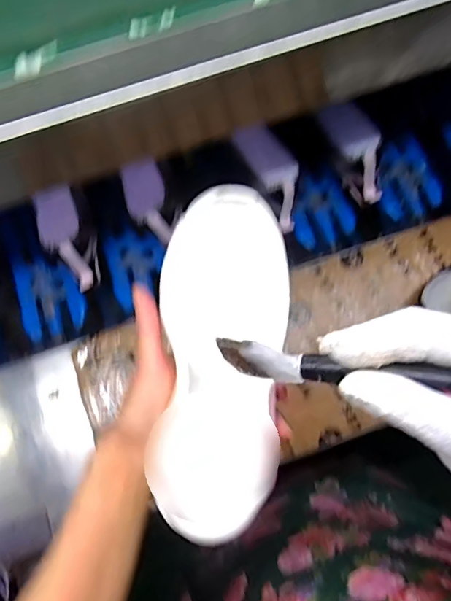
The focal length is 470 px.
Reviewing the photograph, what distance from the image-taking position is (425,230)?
656 millimetres

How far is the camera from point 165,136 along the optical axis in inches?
27.41

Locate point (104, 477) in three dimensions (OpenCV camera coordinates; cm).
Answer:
(-8.1, 11.9, 31.6)

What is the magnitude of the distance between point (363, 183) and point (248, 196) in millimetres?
394

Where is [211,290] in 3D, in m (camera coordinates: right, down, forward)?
(-0.010, -0.007, 0.317)

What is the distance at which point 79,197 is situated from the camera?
2.092ft

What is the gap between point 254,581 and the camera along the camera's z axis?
442mm

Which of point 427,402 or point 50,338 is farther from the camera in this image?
point 50,338

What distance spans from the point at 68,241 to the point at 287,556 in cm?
43.5

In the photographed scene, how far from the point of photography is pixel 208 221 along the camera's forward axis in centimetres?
30.9

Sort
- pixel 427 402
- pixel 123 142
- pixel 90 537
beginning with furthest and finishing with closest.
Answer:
pixel 123 142 → pixel 90 537 → pixel 427 402

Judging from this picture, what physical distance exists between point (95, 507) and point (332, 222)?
0.525m

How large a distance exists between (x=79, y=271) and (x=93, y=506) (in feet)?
1.247

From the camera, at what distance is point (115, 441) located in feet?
1.047

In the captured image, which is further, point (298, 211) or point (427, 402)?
point (298, 211)

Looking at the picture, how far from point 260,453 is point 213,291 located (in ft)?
0.374

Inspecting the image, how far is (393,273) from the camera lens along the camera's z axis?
64.8cm

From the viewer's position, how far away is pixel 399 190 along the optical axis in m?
0.704

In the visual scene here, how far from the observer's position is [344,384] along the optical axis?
0.823 ft

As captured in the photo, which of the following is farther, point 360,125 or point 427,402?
point 360,125

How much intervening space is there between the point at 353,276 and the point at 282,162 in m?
0.182

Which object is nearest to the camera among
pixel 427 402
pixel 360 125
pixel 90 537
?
pixel 427 402

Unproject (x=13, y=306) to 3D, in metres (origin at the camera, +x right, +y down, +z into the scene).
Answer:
(-0.304, 0.009, 0.675)
